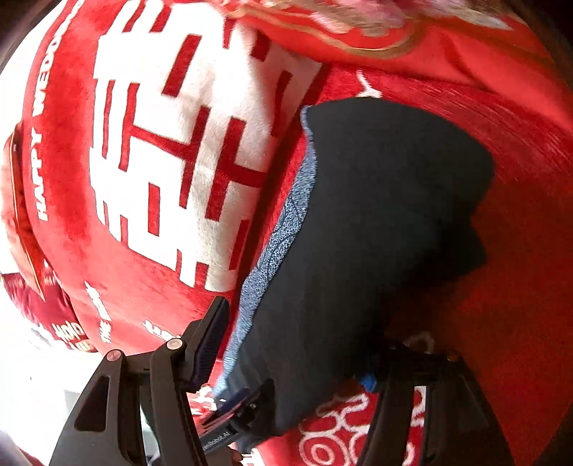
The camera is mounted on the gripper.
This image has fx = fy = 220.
large white character visible: yes
measured depth of the point at [457, 283]: 0.07 metres
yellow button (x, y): not in this picture
the point at [140, 152] camera range: 0.20 metres
